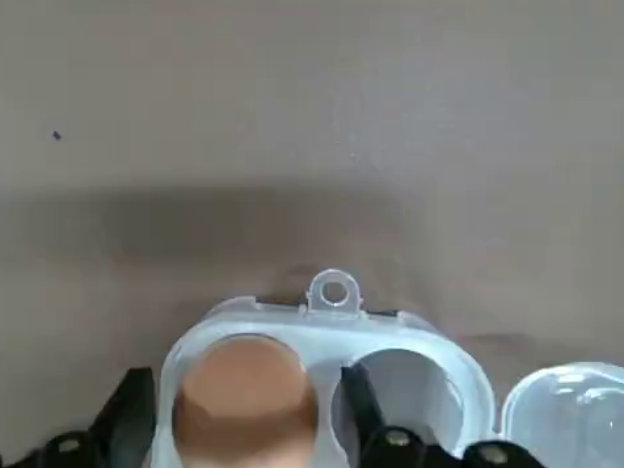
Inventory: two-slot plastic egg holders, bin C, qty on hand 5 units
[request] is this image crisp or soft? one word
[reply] Soft
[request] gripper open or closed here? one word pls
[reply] Open
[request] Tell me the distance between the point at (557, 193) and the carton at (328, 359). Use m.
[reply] 0.101 m.
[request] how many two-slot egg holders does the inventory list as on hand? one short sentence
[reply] The inventory lists 5 units on hand.
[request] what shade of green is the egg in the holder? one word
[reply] Brown
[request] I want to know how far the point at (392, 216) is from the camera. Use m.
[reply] 0.185 m.
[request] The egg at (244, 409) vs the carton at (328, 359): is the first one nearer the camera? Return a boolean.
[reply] True
